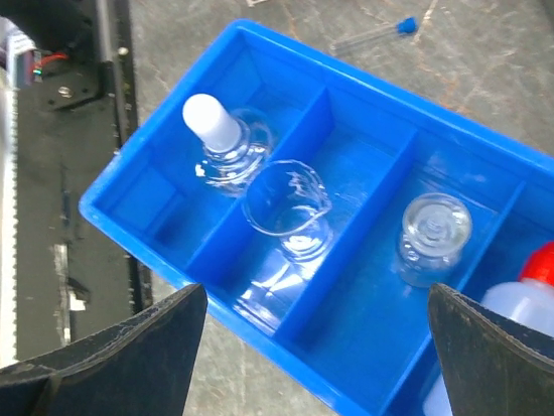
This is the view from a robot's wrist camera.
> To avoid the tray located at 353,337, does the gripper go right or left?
left
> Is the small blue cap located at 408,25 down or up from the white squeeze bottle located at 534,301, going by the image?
up
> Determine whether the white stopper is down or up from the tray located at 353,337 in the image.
up
